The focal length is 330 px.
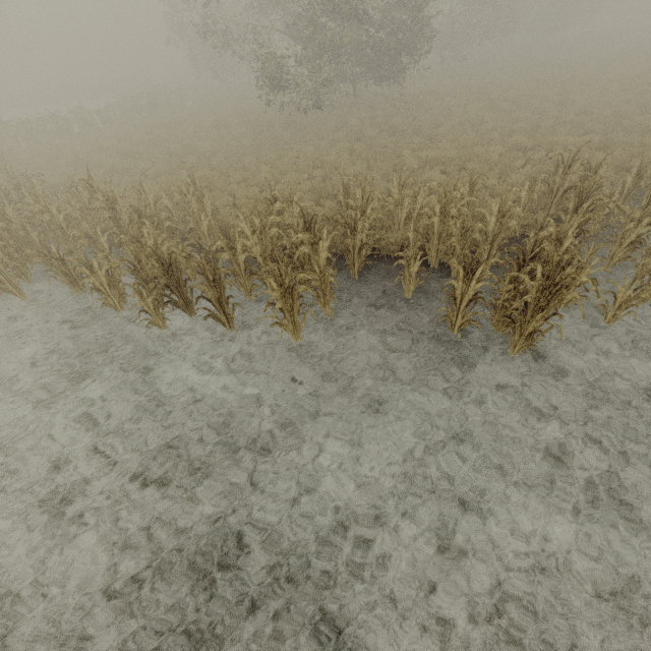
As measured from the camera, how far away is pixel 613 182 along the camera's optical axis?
393 inches

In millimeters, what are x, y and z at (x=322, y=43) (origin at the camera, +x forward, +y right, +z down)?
(16172, -126, -14024)

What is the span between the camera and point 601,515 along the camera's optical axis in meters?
3.92

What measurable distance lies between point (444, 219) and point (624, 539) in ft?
19.0

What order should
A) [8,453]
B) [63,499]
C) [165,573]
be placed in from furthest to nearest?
[8,453] → [63,499] → [165,573]

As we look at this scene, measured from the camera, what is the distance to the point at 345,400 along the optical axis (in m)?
5.39

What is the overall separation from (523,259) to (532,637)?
5.15 m

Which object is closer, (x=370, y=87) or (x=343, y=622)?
(x=343, y=622)

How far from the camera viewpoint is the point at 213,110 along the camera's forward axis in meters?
26.0

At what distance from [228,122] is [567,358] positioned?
23767 millimetres

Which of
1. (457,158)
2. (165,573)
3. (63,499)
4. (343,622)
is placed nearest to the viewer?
(343,622)

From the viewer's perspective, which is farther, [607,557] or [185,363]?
[185,363]

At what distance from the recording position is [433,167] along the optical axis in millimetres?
12250

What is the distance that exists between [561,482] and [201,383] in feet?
18.6

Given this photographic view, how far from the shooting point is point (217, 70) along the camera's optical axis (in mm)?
31859

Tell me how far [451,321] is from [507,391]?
1.48 meters

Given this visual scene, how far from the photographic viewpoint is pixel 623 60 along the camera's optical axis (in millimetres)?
27016

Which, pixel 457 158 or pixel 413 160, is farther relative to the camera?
pixel 457 158

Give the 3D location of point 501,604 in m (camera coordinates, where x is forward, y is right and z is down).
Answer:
(3.42, 1.85, 2.93)

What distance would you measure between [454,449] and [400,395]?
112cm

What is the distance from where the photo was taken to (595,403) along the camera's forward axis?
4.97m
